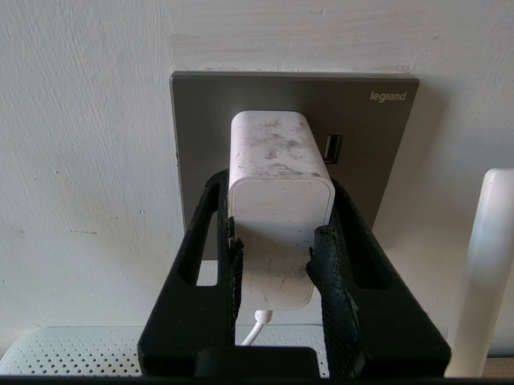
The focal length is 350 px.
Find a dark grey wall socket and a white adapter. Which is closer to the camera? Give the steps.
Dark grey wall socket: at (370, 134), depth ≈ 13.7 cm
White adapter: at (280, 161), depth ≈ 10.2 cm
Depths: 10.2 < 13.7
Closer: white adapter
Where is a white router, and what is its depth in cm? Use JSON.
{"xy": [70, 347], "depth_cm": 20.2}
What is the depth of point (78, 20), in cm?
11.7
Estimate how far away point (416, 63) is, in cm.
13.0
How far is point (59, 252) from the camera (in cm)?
17.4
